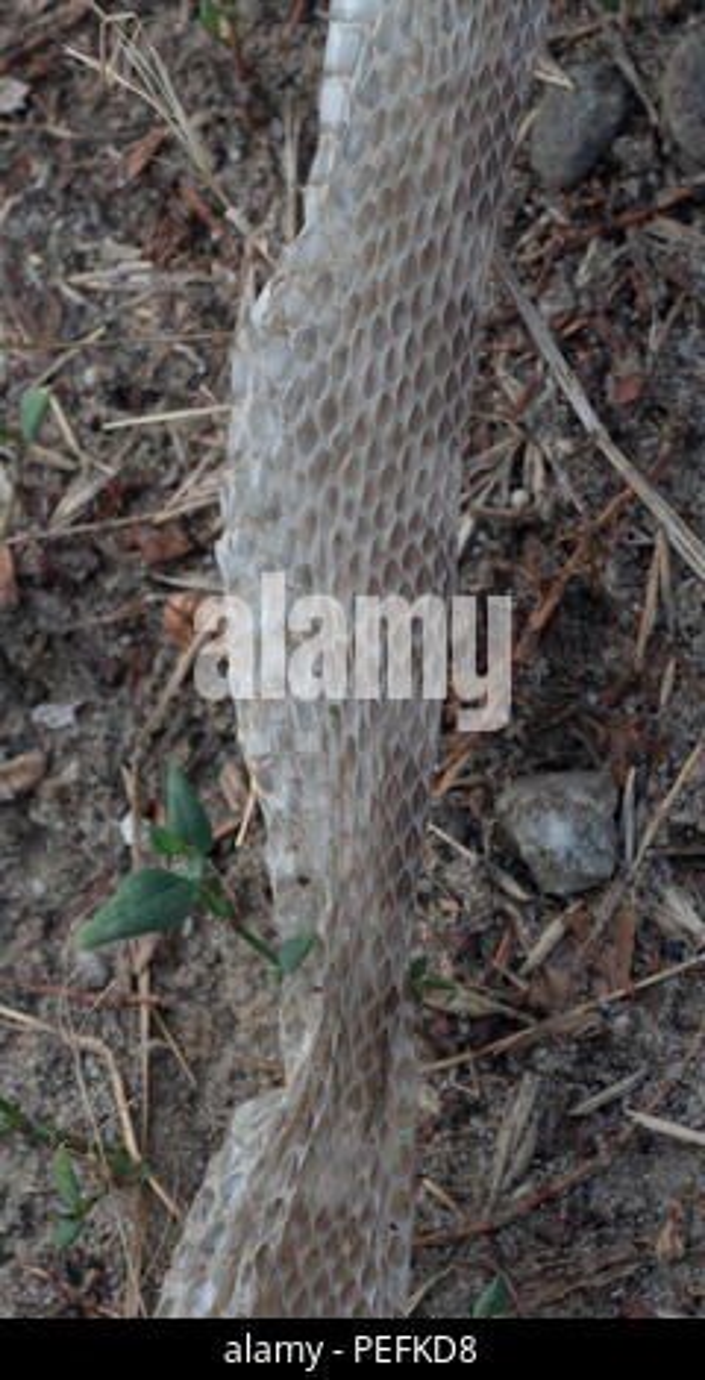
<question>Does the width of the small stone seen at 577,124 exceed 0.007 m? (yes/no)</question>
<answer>Yes</answer>
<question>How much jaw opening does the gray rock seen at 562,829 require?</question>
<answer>About 0.022 m</answer>
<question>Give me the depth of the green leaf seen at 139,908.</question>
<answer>About 0.395 m</answer>
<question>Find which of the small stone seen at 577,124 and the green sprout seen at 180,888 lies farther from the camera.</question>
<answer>The small stone</answer>
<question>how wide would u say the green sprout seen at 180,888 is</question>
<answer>About 0.030 m</answer>
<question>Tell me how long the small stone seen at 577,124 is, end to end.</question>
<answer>About 0.030 m</answer>
